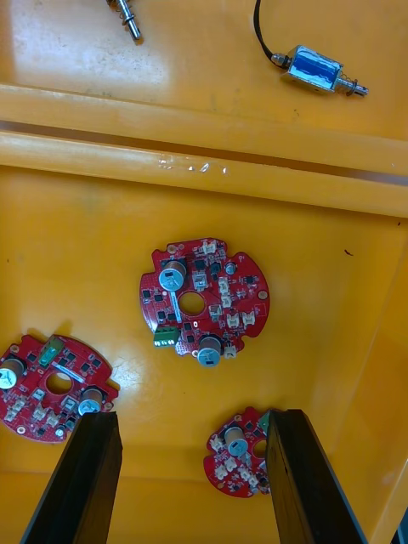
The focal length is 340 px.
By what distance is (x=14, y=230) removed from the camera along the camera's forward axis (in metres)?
0.22

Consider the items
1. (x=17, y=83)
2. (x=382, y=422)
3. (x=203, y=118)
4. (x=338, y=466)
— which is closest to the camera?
(x=203, y=118)

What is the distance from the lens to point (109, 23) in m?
0.19

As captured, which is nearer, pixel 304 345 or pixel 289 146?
pixel 289 146

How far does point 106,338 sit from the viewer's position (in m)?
0.25

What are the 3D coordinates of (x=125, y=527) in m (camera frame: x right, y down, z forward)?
(-0.059, 0.221, 0.277)

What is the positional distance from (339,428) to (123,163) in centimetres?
28.6

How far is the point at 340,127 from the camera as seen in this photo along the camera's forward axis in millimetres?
210

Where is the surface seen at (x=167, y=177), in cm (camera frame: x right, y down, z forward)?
(-1.3, -4.0, 15.4)

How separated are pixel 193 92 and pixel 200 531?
0.34 m

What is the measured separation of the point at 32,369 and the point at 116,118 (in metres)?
0.20

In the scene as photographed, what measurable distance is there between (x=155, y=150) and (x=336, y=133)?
0.269 feet

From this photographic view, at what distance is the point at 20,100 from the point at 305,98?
0.520 ft

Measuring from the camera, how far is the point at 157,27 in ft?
0.62

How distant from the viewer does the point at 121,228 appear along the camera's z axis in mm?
225

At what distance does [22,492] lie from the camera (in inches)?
11.16

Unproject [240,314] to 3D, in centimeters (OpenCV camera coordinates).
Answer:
(3.1, 3.5, 23.4)

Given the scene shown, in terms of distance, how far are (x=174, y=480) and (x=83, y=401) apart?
0.429 feet

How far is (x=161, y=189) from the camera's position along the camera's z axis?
217 millimetres

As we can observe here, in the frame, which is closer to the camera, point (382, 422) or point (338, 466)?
point (382, 422)

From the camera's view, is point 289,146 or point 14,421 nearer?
point 289,146

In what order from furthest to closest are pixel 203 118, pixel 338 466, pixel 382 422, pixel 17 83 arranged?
pixel 338 466 → pixel 382 422 → pixel 17 83 → pixel 203 118

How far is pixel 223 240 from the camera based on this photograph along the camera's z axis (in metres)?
0.23
